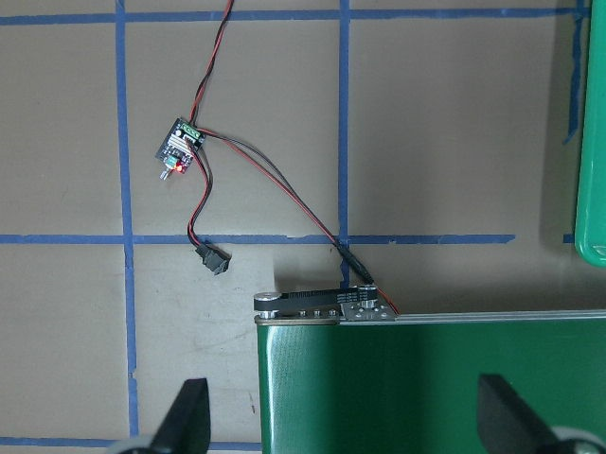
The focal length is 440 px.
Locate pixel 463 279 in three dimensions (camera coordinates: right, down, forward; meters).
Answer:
(0.173, 0.056, 0.482)

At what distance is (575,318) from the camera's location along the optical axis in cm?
41.0

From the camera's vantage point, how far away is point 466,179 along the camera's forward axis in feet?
1.55

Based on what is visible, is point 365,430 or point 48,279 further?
point 48,279

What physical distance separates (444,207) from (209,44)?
0.31m

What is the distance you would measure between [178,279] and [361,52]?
317 mm

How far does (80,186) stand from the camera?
485mm

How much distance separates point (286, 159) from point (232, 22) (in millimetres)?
156

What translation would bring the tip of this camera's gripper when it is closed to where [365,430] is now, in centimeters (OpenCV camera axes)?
(4.4, 13.6, 26.0)

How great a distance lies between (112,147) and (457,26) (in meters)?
0.39

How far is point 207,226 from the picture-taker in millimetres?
485

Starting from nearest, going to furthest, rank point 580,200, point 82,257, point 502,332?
point 502,332 → point 580,200 → point 82,257

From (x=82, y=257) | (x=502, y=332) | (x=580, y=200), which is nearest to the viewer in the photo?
(x=502, y=332)

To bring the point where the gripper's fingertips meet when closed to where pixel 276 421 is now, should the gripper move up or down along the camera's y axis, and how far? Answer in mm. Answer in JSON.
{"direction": "down", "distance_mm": 128}

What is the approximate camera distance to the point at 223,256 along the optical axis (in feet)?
1.58

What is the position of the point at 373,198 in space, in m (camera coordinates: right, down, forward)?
(0.074, -0.033, 0.478)

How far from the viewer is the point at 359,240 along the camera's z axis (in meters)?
0.48

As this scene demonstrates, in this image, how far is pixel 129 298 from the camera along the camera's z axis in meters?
0.49

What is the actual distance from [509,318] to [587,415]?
0.12 m

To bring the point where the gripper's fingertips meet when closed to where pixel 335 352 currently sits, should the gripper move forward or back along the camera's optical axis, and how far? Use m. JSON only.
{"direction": "forward", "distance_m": 0.256}

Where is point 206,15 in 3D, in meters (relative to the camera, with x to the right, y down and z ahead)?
(-0.105, -0.227, 0.466)

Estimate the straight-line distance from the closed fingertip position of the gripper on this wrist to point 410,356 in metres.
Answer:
0.28

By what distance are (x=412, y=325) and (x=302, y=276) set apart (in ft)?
0.44

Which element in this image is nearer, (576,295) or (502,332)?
(502,332)

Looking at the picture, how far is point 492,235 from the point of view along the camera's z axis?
0.48 meters

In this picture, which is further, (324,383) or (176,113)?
(176,113)

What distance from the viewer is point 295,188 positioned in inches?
18.88
